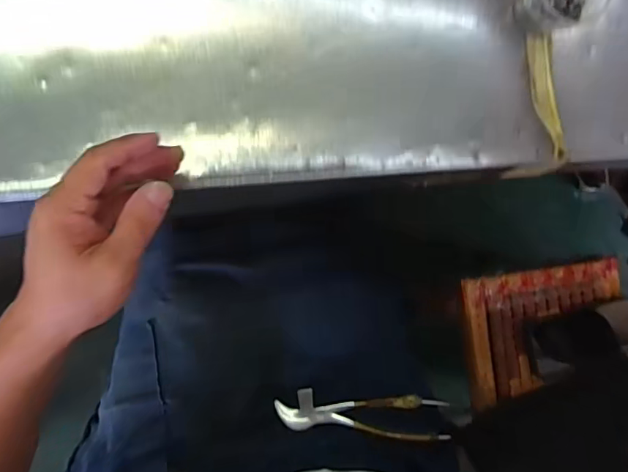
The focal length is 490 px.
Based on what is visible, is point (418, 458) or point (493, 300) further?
point (493, 300)

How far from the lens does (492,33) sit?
41.9 cm

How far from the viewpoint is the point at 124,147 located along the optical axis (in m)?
0.319

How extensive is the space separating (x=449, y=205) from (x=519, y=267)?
0.748 feet

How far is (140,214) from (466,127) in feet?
0.909

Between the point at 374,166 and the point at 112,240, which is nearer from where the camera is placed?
the point at 112,240

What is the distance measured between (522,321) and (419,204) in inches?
24.75

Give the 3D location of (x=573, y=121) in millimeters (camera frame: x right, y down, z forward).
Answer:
(253, -111, 480)

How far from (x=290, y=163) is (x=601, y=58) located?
0.304 metres

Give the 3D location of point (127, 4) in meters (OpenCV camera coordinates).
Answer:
(-0.145, -0.180, 0.384)

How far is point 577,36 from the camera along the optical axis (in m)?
0.462

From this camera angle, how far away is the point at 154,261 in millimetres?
576

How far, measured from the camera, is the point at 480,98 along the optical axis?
0.422 m

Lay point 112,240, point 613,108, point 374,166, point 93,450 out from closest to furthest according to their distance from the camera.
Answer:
1. point 112,240
2. point 374,166
3. point 613,108
4. point 93,450

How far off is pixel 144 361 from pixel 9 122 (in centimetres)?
29.1

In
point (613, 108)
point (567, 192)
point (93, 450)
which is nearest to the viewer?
point (613, 108)

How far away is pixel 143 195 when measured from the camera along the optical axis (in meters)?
0.307

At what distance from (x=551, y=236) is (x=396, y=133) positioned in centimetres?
95.4

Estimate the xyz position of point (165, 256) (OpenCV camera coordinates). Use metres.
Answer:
(-0.176, 0.025, 0.583)

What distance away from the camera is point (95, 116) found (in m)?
0.383

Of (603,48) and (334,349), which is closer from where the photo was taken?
(603,48)

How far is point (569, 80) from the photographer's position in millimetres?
476

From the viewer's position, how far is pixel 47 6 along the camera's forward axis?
37.2 centimetres
